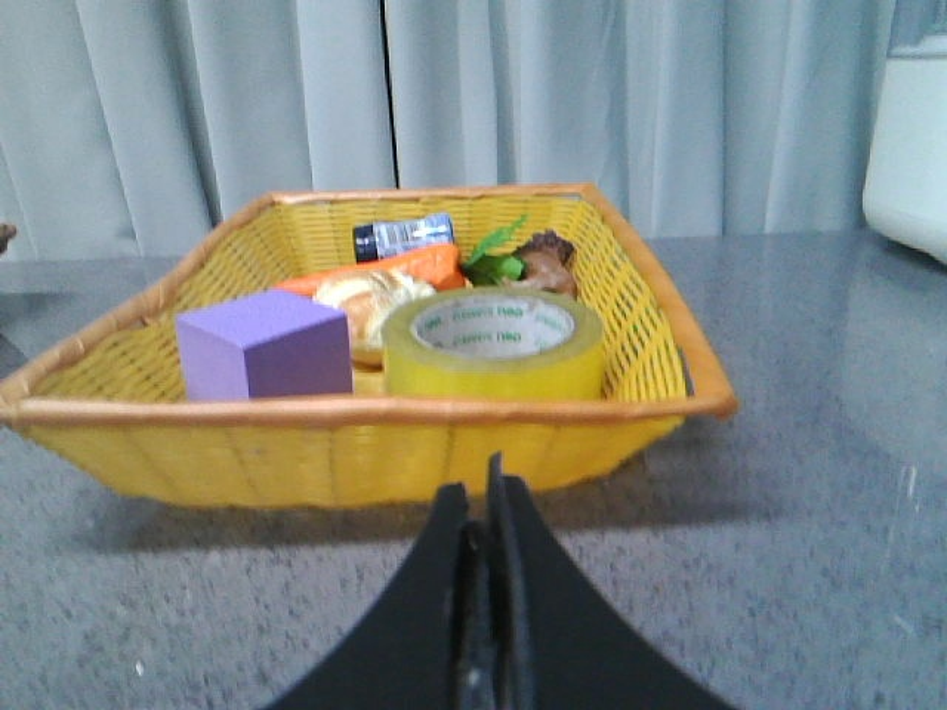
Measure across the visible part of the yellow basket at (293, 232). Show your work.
Actual size ≈ 29.3 cm
Edge pixels: (32, 359), (705, 337)
Size in pixels = √((705 - 32)² + (359 - 337)²) = 673 px
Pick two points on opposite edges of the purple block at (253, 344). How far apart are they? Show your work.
Actual size ≈ 8.2 cm
Edge pixels: (179, 349), (347, 339)
Size in pixels = √((347 - 179)² + (349 - 339)²) = 168 px
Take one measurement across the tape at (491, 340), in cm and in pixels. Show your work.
Actual size ≈ 10.2 cm
Edge pixels: (385, 343), (601, 343)
Size in pixels = 601 - 385 = 216 px
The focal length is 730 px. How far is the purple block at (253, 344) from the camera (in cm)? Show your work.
Depth = focal length · actual size / size in pixels = 730 · 8.2 / 168 = 35.6 cm
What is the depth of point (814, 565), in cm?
27.1
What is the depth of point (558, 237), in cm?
56.7
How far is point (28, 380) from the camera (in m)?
0.302
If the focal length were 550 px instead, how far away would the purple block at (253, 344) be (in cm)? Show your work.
Depth = focal length · actual size / size in pixels = 550 · 8.2 / 168 = 26.8 cm
